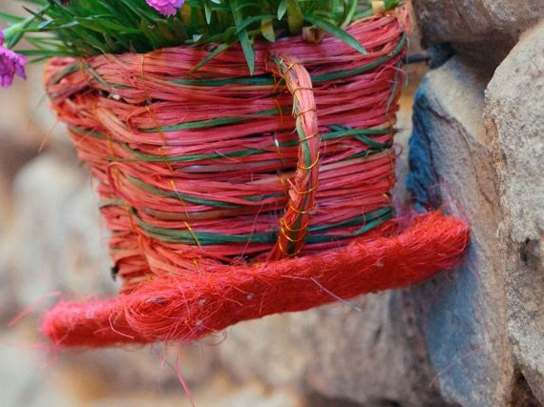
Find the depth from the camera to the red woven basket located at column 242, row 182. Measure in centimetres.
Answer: 66.1 centimeters.
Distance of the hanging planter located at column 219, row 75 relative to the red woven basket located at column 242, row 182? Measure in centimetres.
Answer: 4.2 centimeters.
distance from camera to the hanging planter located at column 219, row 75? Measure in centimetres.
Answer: 65.8 centimeters.
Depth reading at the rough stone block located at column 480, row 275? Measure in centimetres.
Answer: 69.3 centimeters.
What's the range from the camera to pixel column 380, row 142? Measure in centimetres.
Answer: 68.3 centimeters.
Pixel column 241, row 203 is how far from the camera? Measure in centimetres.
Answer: 66.1 centimeters.
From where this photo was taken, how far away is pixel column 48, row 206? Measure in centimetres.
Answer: 99.7 centimeters.
